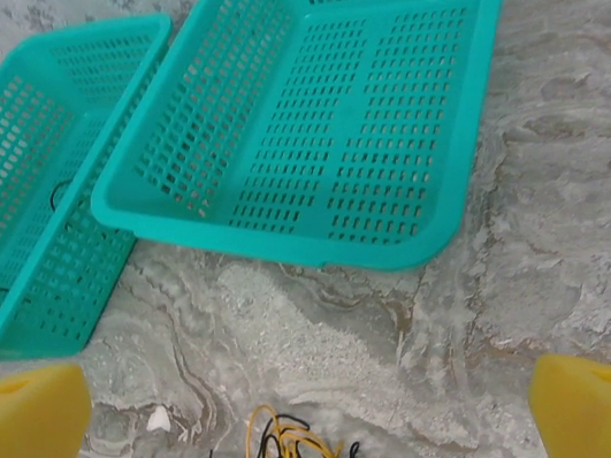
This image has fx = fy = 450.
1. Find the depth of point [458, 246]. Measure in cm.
Approx. 31.4 cm
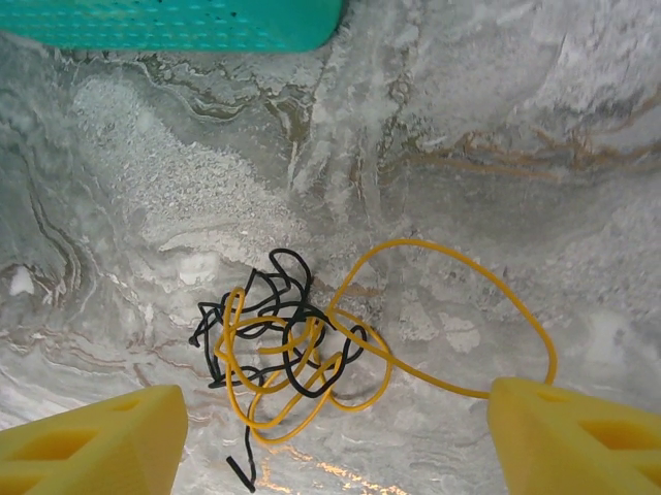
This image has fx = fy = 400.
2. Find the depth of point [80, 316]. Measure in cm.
Approx. 22.3 cm
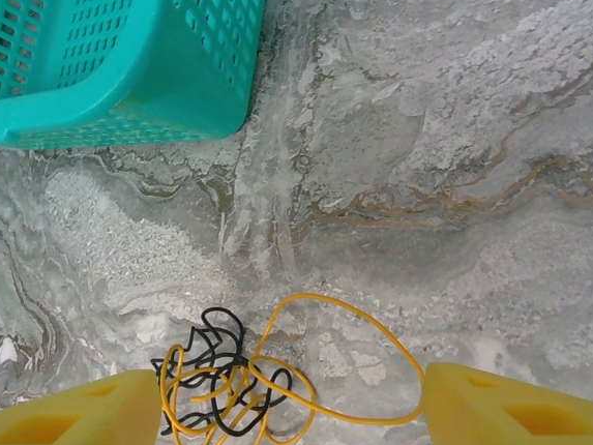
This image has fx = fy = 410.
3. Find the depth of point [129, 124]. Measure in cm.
Approx. 18.1 cm
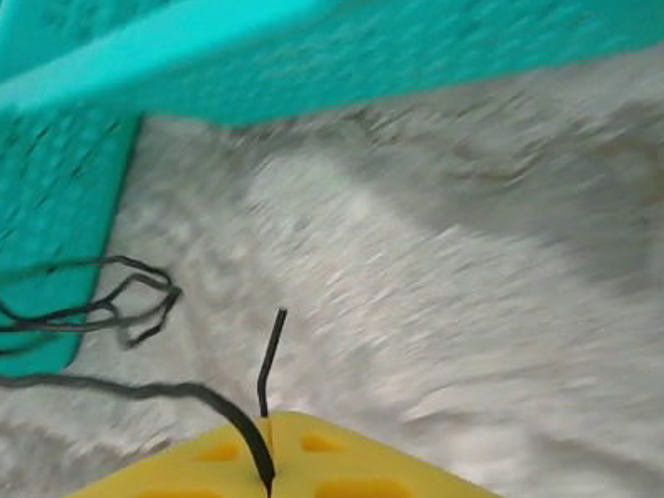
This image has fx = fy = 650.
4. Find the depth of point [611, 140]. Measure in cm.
Approx. 17.9 cm
